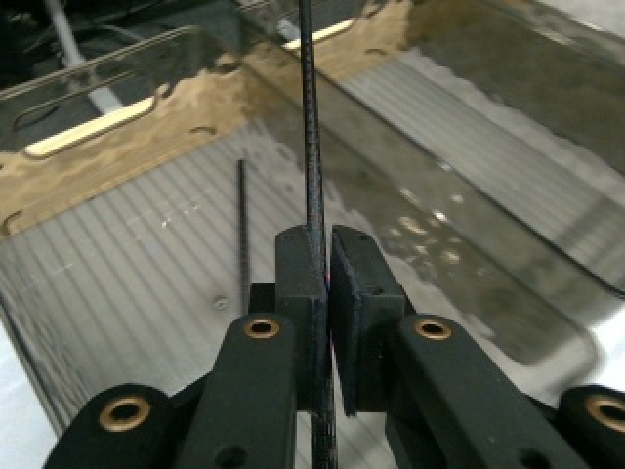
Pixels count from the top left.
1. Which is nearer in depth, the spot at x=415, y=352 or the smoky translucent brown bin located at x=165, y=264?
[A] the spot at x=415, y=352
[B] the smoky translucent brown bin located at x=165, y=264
[A] the spot at x=415, y=352
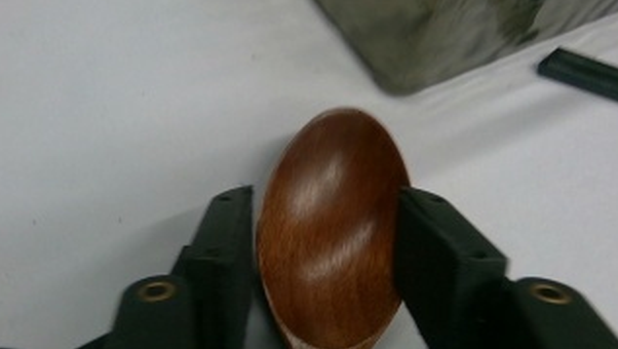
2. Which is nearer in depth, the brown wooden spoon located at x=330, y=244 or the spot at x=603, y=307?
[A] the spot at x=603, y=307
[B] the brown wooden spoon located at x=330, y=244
[B] the brown wooden spoon located at x=330, y=244
